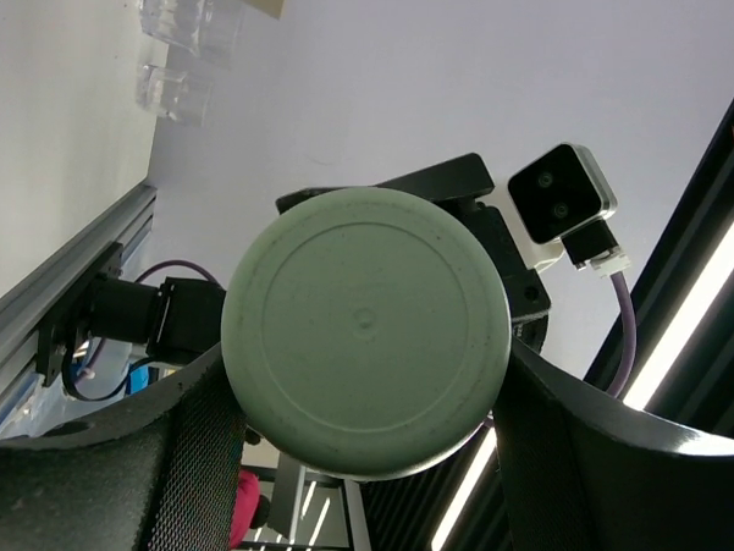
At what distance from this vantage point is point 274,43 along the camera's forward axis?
69.4 centimetres

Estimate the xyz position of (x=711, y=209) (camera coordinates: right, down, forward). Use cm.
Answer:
(154.2, -29.5, 209.4)

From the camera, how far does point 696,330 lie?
2.016m

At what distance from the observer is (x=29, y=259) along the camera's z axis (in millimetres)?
345

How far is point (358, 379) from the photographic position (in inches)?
3.86

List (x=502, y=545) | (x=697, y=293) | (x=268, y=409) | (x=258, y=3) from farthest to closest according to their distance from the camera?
(x=502, y=545) → (x=697, y=293) → (x=258, y=3) → (x=268, y=409)

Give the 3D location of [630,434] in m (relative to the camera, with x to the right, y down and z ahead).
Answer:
(0.037, 0.022, 0.066)

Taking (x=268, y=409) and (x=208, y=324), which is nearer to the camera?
(x=268, y=409)

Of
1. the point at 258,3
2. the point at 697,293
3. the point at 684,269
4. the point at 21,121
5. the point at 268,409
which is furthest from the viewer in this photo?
the point at 684,269

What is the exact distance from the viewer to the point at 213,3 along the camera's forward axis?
46.3cm

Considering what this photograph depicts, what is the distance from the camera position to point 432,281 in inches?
4.00

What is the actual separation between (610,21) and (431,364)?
0.866 metres

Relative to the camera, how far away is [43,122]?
12.38 inches

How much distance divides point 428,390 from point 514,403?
0.086ft

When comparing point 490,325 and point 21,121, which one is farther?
point 21,121

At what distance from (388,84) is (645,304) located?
7.071ft

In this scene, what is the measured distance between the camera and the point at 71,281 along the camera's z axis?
1.450 ft

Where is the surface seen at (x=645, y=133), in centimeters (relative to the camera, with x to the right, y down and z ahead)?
(50.0, -25.5, 84.4)

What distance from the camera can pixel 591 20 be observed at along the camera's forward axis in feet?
2.451

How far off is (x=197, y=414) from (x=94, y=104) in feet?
1.300

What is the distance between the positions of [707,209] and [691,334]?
566 millimetres

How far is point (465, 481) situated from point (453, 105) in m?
3.259

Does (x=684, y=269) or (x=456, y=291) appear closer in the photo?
(x=456, y=291)
